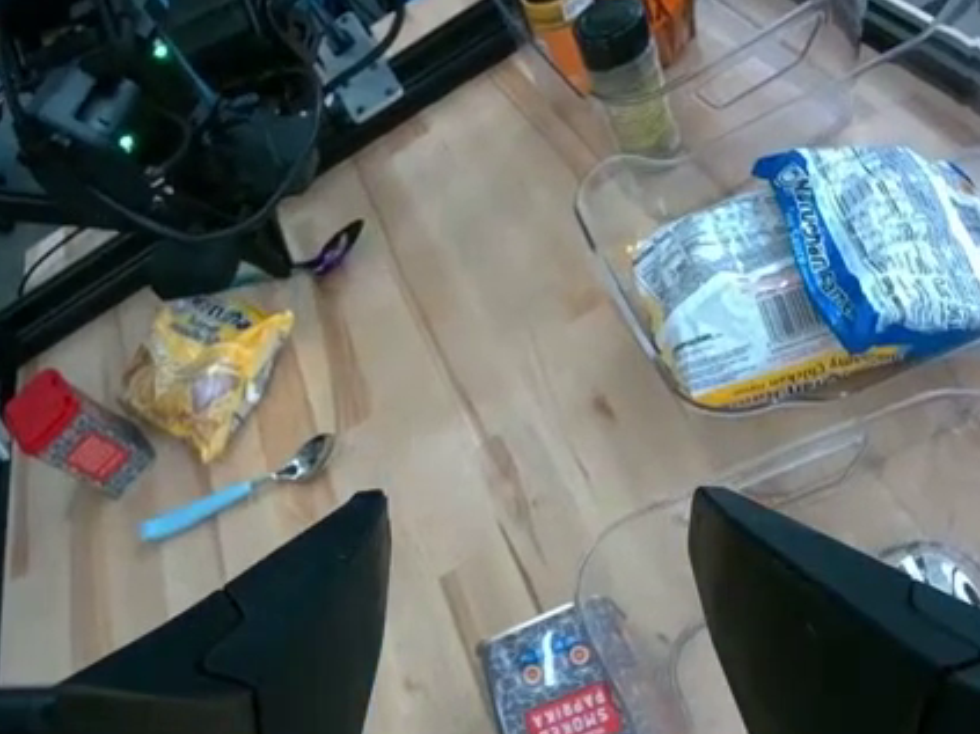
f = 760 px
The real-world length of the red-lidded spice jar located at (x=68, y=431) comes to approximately 9.5cm.
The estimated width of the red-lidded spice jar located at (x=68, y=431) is 4.9cm.
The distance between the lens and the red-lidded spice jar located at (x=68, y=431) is 50.2cm.
